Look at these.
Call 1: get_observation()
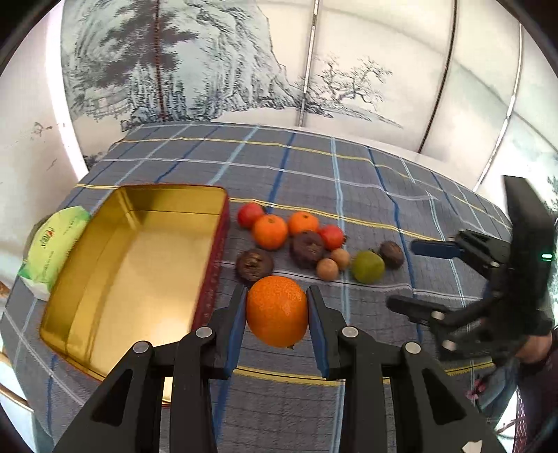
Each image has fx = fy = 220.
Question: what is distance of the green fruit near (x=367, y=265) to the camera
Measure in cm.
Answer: 21.8

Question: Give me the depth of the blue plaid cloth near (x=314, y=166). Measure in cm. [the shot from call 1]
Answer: 40.4

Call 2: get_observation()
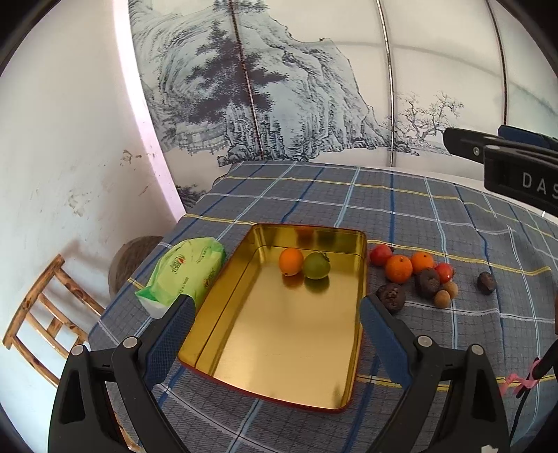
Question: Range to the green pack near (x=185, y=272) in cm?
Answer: 27.3

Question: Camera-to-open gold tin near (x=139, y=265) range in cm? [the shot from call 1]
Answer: 22.0

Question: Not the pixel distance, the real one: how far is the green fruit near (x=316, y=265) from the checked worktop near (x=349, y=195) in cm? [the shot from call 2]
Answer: 25.7

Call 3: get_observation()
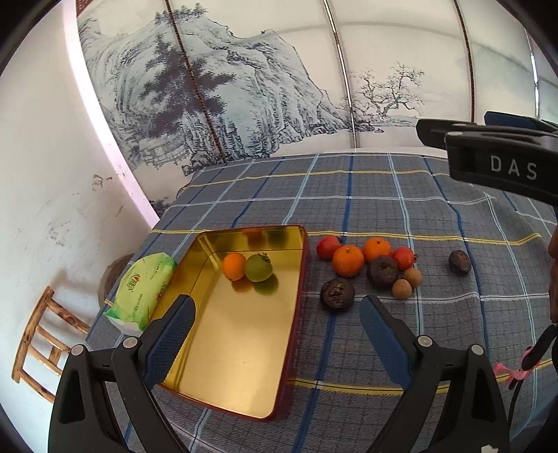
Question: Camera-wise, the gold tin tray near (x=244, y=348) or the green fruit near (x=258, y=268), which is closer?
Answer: gold tin tray

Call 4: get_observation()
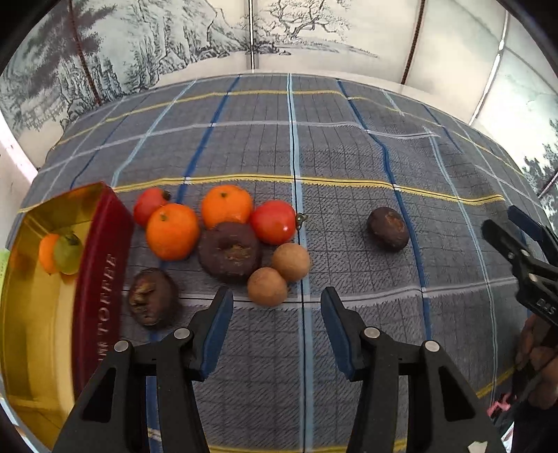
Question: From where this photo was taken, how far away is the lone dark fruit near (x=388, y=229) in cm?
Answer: 14.2

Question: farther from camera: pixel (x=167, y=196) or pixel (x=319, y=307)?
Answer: pixel (x=167, y=196)

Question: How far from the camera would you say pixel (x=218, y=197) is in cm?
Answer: 14.5

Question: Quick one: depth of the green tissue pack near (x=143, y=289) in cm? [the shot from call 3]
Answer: 26.3

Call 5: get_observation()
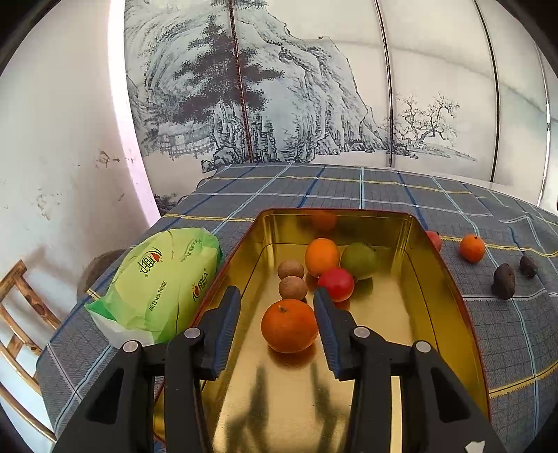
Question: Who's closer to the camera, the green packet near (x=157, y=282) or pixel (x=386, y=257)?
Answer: green packet near (x=157, y=282)

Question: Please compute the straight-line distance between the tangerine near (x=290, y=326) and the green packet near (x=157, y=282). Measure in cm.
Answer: 10.7

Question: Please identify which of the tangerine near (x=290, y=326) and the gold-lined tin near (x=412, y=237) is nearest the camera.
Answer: tangerine

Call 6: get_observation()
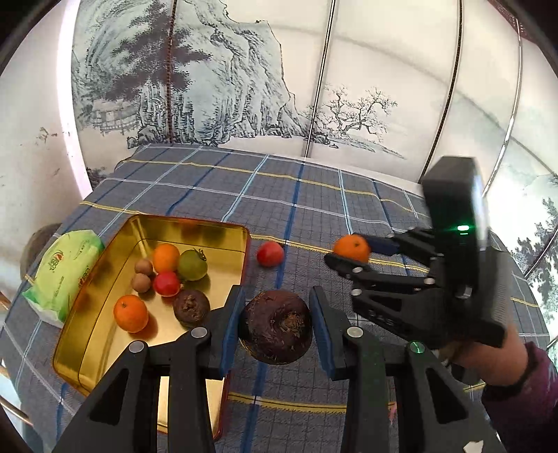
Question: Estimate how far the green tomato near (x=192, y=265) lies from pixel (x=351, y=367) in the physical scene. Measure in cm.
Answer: 21.1

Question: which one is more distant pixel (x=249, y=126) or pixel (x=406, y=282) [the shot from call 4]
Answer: pixel (x=249, y=126)

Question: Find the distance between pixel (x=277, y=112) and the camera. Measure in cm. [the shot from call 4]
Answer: 25.9

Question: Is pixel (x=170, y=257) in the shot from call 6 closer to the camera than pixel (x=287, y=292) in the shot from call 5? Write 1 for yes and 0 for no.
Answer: 0

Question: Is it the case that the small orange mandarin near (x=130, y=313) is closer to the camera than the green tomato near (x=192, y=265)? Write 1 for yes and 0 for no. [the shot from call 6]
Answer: 1

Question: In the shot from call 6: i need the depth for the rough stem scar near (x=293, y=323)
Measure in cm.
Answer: 9.5

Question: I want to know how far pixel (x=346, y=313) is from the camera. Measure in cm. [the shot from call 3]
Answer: 22.8

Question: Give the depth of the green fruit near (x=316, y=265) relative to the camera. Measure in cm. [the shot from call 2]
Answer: 28.0

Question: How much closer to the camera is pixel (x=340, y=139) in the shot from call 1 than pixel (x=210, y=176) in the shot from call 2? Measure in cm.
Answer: 36.8

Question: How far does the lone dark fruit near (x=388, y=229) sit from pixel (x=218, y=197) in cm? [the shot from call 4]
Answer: 12.4

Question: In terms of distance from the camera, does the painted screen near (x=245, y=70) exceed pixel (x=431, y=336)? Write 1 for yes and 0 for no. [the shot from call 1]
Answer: 1

